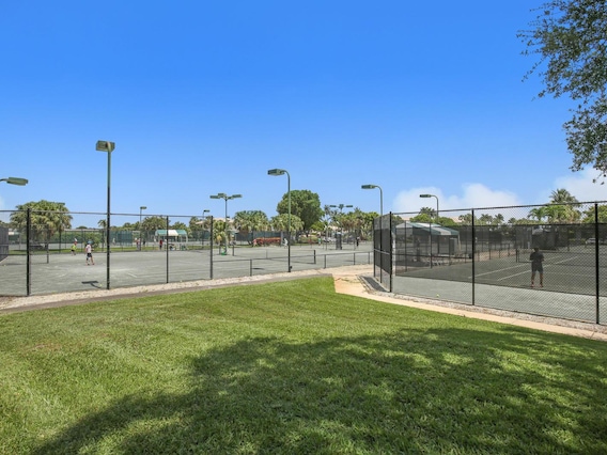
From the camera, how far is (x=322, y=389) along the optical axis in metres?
4.28

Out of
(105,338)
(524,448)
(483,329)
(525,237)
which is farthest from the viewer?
(525,237)

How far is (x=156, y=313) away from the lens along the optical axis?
9098mm

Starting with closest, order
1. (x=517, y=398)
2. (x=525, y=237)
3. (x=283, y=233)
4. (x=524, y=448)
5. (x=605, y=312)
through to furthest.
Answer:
(x=524, y=448) < (x=517, y=398) < (x=605, y=312) < (x=525, y=237) < (x=283, y=233)

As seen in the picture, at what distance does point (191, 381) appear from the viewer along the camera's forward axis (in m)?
4.57

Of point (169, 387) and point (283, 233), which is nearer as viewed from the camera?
point (169, 387)

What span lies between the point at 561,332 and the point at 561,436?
623 cm

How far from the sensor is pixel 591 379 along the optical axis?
4557mm

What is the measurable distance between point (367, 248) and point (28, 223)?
155 feet

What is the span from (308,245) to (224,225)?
21434 mm

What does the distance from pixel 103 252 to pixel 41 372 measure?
1408 inches

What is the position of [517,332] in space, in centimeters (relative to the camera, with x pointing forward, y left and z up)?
(779, -464, -228)

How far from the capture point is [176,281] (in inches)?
639

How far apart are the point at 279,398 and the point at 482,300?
10.5 metres

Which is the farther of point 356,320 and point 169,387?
point 356,320

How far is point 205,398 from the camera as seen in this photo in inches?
161

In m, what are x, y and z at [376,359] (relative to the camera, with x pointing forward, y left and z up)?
(5.26, -1.07, -1.92)

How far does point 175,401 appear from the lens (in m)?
4.03

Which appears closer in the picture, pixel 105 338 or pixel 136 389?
pixel 136 389

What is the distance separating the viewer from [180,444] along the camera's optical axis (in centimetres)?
321

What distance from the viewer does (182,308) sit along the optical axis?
9.99 meters

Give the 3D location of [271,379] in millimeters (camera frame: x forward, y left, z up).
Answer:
(4625, 401, -1942)

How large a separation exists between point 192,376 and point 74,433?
1.49 meters
